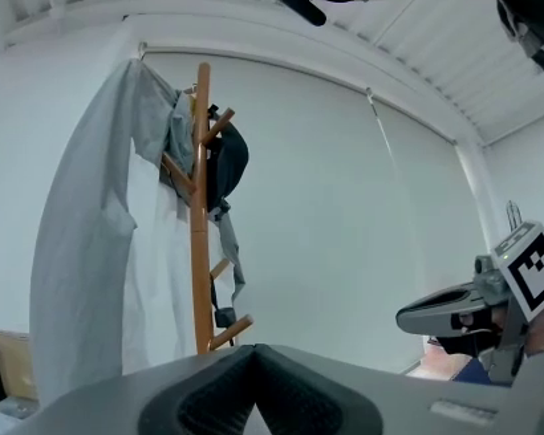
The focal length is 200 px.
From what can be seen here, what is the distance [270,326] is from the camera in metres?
0.723

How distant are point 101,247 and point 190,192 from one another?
0.921 ft

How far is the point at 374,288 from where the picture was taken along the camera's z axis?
97.7 cm

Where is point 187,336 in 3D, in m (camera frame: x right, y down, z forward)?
(-0.150, 0.211, 0.300)

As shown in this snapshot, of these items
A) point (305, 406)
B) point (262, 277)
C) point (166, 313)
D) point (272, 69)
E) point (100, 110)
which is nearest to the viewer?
point (305, 406)

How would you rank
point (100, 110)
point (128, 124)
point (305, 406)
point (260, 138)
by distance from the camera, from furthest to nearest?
point (260, 138)
point (128, 124)
point (100, 110)
point (305, 406)

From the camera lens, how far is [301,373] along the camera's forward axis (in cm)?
6.8

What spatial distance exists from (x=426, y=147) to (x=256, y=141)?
5.995 ft

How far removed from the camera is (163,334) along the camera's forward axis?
0.843 ft

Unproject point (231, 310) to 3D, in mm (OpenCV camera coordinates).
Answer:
(-69, 162, 318)

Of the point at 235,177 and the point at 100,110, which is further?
the point at 235,177

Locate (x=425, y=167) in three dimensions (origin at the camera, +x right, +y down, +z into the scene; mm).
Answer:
(1388, -485, 1613)

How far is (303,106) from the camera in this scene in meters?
1.226

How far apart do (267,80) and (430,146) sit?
5.862 feet

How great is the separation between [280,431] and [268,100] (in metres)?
1.347

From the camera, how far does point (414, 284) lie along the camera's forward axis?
44.04 inches

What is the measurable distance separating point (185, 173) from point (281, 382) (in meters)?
0.366

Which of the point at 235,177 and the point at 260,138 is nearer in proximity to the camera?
the point at 235,177

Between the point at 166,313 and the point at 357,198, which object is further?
the point at 357,198

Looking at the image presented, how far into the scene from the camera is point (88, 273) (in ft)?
0.278

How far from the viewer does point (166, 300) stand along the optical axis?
296 millimetres

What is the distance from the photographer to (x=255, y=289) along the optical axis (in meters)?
0.754

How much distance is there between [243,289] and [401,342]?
1018mm
